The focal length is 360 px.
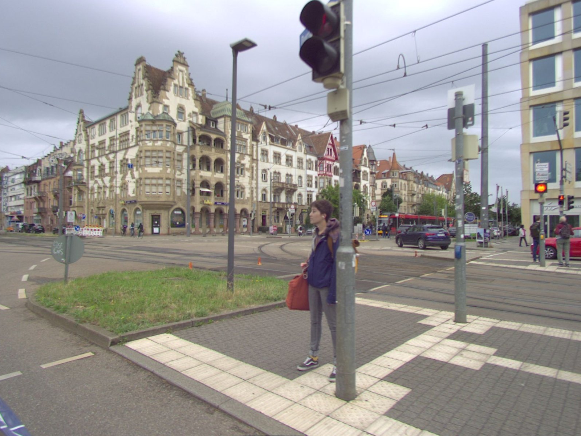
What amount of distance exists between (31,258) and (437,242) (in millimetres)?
21710

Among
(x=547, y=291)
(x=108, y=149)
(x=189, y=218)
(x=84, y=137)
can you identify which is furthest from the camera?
(x=84, y=137)

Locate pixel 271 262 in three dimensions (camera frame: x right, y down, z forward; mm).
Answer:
(-841, 1829, 15287)

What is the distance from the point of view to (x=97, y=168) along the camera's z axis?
59336 mm

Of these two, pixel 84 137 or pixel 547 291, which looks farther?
pixel 84 137

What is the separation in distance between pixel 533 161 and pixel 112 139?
5474 centimetres

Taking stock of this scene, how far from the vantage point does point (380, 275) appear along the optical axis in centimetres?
1159

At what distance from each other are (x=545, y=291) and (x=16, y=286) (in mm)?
12642

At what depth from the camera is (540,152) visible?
98.5 feet

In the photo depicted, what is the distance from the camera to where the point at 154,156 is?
47.9 meters

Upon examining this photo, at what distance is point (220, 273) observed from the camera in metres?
11.5

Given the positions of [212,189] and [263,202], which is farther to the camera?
[263,202]

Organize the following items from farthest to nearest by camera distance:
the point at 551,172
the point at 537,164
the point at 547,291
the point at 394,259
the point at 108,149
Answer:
the point at 108,149
the point at 537,164
the point at 394,259
the point at 551,172
the point at 547,291

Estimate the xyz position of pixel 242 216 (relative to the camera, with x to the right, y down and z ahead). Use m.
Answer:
(-7.95, -0.35, 59.51)

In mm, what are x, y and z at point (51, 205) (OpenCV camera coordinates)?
(-51110, -2516, 75046)

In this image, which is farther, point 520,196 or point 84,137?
point 84,137

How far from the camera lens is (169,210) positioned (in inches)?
1938

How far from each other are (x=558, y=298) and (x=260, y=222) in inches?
2215

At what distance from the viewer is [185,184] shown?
51402 millimetres

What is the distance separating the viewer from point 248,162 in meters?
58.4

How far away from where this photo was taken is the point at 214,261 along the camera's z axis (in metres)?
15.3

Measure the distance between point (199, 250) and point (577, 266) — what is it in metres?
18.2

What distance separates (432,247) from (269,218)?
145ft
